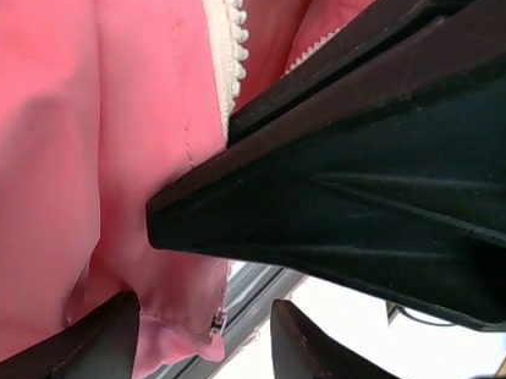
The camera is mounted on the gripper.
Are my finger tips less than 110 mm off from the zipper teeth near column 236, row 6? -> yes
